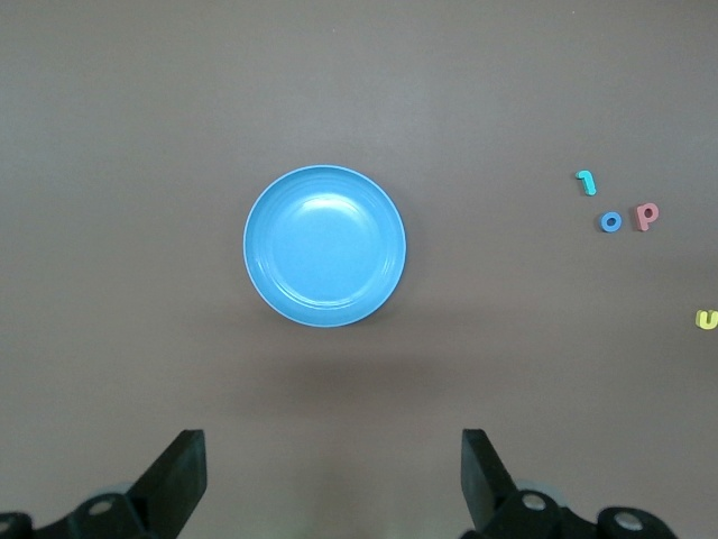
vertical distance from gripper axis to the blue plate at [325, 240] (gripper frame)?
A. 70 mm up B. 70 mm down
A

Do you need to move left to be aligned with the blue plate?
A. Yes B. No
A

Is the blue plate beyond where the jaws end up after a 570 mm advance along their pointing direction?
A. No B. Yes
A

